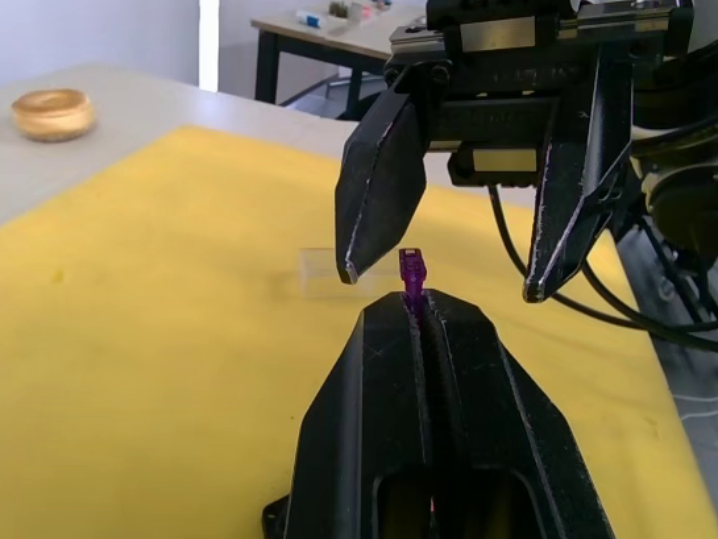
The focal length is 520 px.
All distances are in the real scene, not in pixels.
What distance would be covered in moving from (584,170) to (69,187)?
1.586 ft

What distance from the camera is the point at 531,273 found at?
106 millimetres

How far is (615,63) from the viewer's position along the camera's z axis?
0.124 metres

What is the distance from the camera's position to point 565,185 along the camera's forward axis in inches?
4.22

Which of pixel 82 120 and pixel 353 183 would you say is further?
pixel 82 120

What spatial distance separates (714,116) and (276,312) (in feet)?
0.880

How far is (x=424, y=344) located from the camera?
0.076m

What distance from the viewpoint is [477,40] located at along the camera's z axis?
140 mm

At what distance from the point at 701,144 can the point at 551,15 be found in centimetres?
15.9

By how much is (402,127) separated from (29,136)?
21.78 inches

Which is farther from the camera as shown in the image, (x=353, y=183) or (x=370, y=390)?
(x=353, y=183)

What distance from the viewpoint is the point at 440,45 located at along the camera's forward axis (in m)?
0.145

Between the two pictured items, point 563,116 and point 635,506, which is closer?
point 563,116

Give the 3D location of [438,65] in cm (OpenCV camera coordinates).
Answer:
(2.2, -5.7, 14.5)

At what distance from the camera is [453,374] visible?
0.068 meters

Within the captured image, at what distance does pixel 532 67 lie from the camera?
0.138 m

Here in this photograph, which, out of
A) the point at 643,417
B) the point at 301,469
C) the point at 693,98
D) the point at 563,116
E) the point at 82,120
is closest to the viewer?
the point at 301,469

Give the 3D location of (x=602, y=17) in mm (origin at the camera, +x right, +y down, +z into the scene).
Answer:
(59, -61, 125)

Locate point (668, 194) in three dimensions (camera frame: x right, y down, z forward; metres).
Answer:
(0.158, -0.038, 0.263)

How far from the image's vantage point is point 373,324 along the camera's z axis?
0.079 meters

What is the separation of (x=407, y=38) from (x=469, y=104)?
0.026 metres

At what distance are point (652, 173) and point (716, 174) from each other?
1.12 inches

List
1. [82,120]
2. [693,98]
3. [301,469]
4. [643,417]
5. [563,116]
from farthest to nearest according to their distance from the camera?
[82,120], [643,417], [693,98], [563,116], [301,469]
